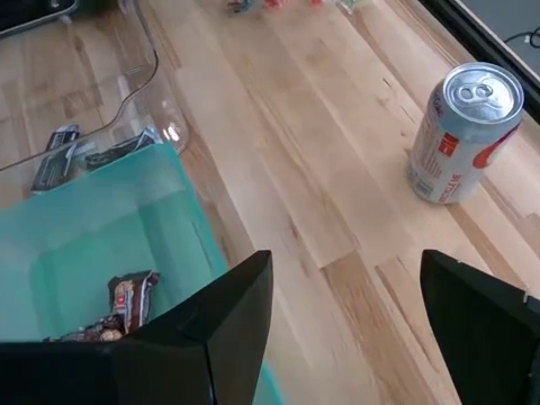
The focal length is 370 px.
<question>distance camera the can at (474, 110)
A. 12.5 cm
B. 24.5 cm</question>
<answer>B</answer>
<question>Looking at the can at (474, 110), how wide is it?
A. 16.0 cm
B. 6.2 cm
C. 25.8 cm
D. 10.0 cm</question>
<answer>B</answer>
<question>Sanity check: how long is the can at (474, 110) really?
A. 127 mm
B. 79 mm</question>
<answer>A</answer>
